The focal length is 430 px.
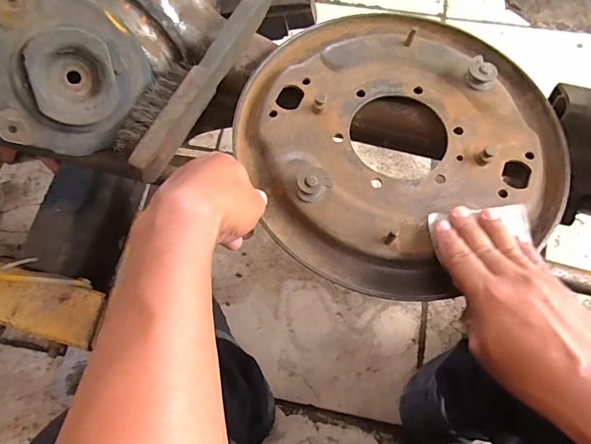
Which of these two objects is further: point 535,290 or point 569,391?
point 535,290

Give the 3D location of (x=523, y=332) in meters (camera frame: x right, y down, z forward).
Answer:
(0.143, 0.069, 0.277)

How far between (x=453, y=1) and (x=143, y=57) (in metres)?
0.78

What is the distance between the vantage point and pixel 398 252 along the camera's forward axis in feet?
1.18

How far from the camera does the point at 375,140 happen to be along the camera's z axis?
0.48 metres

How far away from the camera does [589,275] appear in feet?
1.23

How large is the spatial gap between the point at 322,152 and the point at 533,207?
0.19m

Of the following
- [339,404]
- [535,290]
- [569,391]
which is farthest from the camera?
[339,404]

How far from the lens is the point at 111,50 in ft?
1.25

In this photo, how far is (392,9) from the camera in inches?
36.14

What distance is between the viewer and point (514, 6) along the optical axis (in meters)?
0.91

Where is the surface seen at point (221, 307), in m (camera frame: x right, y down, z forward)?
(-0.122, 0.139, 0.700)

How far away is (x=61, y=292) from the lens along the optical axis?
555 millimetres

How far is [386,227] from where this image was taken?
0.37 m

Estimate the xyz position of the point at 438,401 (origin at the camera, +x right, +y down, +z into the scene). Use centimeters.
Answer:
(18.6, 23.5, 57.2)

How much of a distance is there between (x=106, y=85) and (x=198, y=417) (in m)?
0.30

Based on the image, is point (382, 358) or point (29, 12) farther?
point (382, 358)

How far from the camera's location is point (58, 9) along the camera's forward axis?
353 millimetres

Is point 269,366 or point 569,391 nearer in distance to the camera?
point 569,391

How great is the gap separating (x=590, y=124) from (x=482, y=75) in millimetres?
117

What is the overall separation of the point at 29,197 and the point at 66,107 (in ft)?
1.64

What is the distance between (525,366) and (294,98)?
0.29m

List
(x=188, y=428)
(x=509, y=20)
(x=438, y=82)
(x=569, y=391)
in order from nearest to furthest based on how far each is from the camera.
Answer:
1. (x=188, y=428)
2. (x=569, y=391)
3. (x=438, y=82)
4. (x=509, y=20)
